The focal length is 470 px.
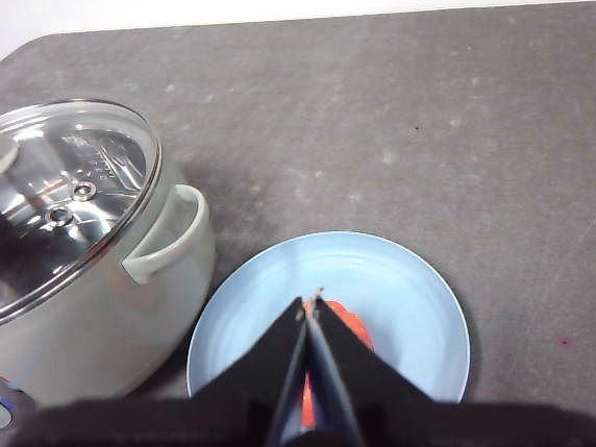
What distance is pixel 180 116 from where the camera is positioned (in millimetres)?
632

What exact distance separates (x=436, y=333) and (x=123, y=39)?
2.562ft

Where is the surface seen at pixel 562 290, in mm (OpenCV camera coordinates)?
(198, 50, 350)

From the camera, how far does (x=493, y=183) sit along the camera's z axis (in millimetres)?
435

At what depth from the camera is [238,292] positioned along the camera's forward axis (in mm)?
392

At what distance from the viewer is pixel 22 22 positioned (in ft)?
3.116

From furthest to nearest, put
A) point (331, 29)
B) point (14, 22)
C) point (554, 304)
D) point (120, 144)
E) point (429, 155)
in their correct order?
point (14, 22)
point (331, 29)
point (429, 155)
point (120, 144)
point (554, 304)

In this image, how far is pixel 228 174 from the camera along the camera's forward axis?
20.73 inches

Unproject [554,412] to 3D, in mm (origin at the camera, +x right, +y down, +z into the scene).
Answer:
(31, 23, 57)

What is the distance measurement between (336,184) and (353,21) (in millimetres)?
367

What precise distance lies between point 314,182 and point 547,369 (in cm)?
27.0

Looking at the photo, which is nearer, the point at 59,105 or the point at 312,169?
the point at 59,105

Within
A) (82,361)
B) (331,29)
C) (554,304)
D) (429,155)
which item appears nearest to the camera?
(82,361)

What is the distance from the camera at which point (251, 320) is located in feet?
1.268

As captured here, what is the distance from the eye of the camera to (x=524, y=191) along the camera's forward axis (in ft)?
1.381

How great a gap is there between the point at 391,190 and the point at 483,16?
0.362 m

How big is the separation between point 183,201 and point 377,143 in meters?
0.255

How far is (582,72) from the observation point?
519 mm

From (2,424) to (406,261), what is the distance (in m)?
0.299

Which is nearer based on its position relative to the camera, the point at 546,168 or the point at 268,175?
the point at 546,168

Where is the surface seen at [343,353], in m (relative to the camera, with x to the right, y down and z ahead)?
(0.009, 0.026, 0.095)

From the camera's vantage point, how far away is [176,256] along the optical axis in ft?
0.974

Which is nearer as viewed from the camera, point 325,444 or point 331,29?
point 325,444
